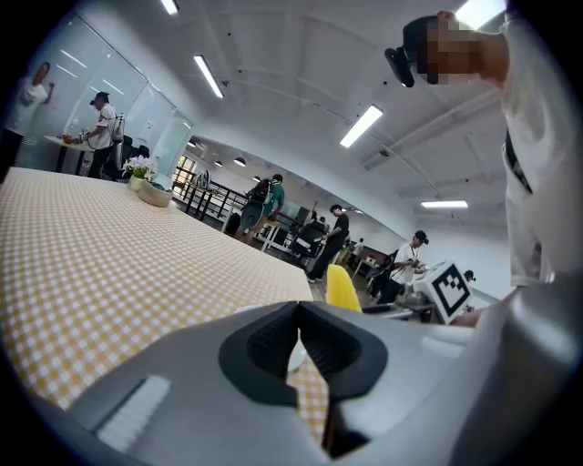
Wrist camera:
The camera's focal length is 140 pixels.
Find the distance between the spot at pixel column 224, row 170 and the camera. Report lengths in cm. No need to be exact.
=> 538
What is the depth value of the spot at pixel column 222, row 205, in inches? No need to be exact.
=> 136
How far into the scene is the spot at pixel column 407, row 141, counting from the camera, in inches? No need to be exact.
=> 80
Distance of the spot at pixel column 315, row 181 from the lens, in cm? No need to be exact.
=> 365
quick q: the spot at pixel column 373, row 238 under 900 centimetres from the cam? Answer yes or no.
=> Yes
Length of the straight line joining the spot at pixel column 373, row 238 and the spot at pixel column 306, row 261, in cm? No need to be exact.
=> 406
